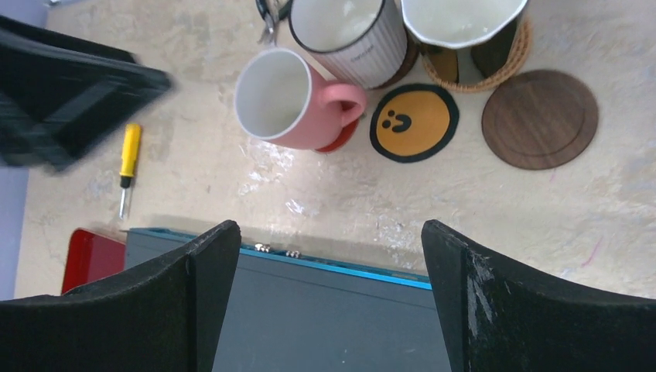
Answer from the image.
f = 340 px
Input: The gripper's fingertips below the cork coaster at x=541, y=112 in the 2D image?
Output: Yes
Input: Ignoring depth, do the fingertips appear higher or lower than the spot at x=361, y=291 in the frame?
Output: Higher
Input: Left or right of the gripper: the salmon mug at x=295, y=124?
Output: Left
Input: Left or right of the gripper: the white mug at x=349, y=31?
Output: Right
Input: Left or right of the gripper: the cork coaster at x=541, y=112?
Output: Right
